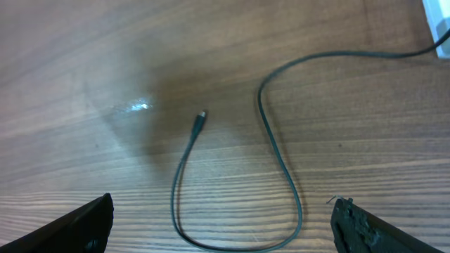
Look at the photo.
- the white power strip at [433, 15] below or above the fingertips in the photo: Above.
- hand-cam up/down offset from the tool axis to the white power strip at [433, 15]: 7.8 cm up.
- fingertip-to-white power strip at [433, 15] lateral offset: 20.4 cm right.
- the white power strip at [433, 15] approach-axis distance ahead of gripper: 17.5 cm.
